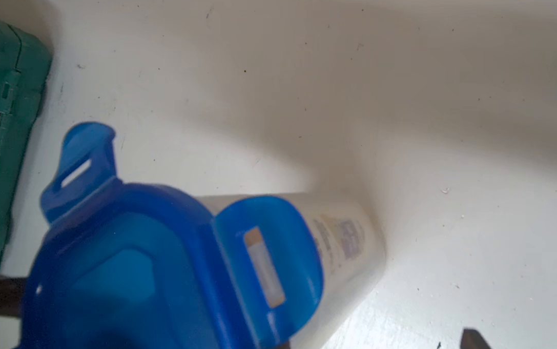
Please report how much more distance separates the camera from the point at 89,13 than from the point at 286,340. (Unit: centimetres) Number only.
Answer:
26.3
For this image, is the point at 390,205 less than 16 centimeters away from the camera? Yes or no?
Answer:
No.
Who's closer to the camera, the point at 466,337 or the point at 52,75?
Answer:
point at 466,337
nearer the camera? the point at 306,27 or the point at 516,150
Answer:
point at 516,150
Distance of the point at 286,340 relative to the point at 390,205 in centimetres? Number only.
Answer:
12.7
